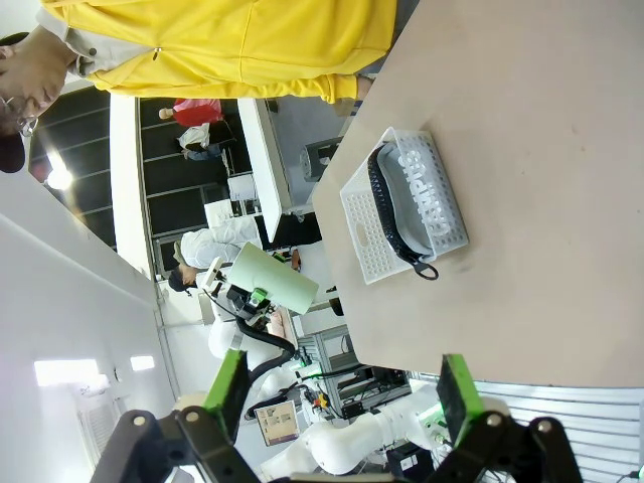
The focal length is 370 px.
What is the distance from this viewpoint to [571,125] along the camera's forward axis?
0.305m

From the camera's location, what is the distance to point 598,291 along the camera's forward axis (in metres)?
0.313

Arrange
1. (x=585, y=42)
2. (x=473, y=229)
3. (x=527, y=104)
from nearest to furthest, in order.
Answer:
(x=585, y=42) < (x=527, y=104) < (x=473, y=229)

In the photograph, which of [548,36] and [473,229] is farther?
[473,229]

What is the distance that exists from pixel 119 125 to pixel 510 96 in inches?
200.84

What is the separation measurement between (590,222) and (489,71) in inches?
8.87

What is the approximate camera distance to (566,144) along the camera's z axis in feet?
1.044

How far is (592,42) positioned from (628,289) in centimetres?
24.7

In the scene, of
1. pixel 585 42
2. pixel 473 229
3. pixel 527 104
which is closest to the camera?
pixel 585 42

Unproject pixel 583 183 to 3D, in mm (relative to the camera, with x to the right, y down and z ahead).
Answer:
(279, -73, 309)

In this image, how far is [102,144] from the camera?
4.195 metres

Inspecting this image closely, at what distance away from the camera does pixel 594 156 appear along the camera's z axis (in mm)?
289

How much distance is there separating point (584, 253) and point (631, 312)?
0.287 ft

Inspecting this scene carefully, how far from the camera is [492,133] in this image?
0.418 meters

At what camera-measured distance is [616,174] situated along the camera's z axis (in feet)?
0.872

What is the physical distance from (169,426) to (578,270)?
0.415 meters

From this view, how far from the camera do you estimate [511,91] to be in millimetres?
367

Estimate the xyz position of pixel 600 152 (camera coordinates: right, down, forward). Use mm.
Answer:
(284, -101, 280)

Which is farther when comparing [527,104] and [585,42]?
[527,104]

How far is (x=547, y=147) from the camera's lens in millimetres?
345

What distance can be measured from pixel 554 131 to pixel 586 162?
0.051 m

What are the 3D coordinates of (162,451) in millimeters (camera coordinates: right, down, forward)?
(-46, 59, 92)
